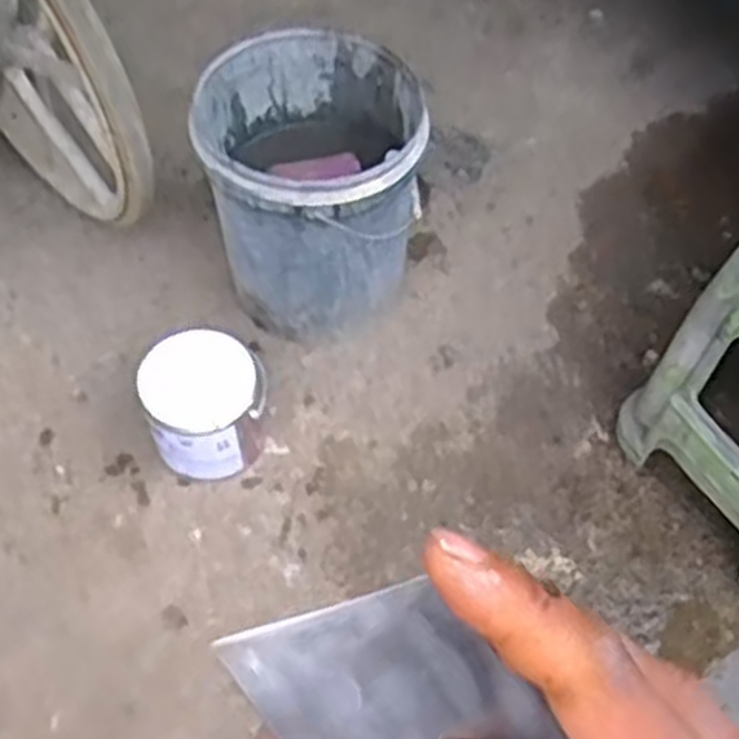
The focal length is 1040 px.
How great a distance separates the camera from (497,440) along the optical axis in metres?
1.600

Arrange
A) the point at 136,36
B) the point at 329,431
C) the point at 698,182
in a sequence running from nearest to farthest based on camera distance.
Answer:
the point at 329,431 < the point at 698,182 < the point at 136,36

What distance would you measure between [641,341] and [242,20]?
1.048 m

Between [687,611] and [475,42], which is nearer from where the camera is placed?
[687,611]

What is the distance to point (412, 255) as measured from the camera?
179.3cm

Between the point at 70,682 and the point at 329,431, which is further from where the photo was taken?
the point at 329,431

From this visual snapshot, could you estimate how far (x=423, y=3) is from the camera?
7.326 ft

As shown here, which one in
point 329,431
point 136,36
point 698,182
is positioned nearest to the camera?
point 329,431

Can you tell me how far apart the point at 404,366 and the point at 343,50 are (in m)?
0.492

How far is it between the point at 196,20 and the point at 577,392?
1.095 meters

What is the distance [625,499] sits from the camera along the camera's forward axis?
1538 millimetres

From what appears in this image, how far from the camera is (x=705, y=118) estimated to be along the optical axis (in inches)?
79.48

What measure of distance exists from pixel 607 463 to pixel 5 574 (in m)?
0.890

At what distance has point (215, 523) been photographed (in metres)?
1.523

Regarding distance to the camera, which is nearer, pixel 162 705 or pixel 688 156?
pixel 162 705

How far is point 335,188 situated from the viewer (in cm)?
137.2

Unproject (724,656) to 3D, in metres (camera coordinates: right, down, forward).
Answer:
(0.493, 0.399, 1.390)

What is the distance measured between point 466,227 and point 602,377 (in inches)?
15.00

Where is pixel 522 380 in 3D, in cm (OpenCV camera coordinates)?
(24.9, 1.8, 167.5)

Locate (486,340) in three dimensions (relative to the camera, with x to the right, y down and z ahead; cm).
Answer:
(19.7, -4.8, 172.8)

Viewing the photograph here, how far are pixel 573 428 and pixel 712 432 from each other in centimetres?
26.9

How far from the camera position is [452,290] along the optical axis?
5.838ft

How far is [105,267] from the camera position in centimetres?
174.7
